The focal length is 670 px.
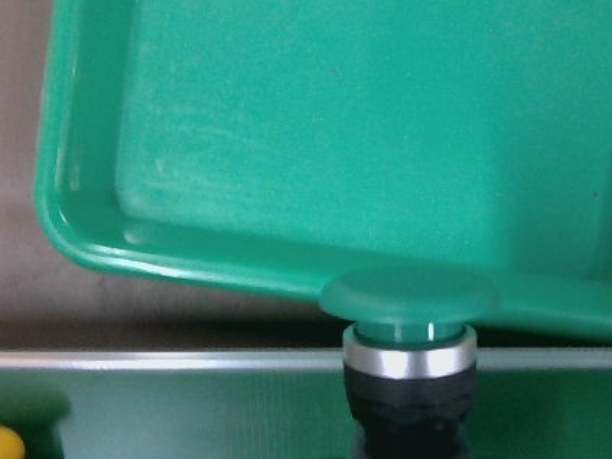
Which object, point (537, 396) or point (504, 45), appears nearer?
point (537, 396)

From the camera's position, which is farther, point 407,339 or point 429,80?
point 429,80

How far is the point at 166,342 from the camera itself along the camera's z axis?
282 mm

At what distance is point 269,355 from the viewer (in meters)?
0.211

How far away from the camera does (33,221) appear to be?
28.9 cm

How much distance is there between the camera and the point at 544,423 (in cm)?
19.6

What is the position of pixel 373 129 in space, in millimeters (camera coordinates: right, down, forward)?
(27, -40, 271)

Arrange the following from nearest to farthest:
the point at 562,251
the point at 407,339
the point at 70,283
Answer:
the point at 407,339 → the point at 562,251 → the point at 70,283

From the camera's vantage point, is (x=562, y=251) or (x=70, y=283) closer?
(x=562, y=251)

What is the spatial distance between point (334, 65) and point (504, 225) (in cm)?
9.4

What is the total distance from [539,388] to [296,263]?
4.03 inches

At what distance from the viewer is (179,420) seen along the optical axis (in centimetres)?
21.0

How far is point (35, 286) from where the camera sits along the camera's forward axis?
289 mm

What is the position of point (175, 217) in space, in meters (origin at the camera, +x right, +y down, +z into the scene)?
(-0.053, -0.005, 0.279)

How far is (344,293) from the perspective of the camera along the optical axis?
14.7cm

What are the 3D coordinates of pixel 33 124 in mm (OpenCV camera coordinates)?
(-112, -43, 290)

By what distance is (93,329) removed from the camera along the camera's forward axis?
28.6 cm

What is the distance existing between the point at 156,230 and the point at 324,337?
80 millimetres

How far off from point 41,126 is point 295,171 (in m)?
0.097

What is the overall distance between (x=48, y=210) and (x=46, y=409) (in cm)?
7.9

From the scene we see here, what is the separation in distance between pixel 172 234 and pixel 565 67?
0.555ft

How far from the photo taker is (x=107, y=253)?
0.844 feet

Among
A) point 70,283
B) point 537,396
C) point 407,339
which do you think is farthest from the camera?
point 70,283
